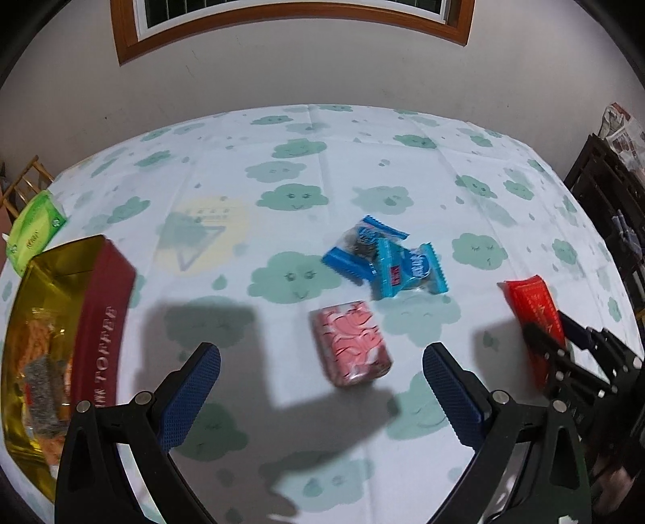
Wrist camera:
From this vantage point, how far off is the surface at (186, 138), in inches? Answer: Approximately 12.6 in.
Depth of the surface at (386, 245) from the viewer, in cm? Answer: 17.5 cm or so.
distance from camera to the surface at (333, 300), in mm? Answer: Roughly 176 mm from the viewpoint.
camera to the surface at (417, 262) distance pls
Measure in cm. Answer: Roughly 16.5 cm.
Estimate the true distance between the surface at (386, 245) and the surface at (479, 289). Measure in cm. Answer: They're about 9.6 cm apart.
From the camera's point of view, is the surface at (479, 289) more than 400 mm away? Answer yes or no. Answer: No.
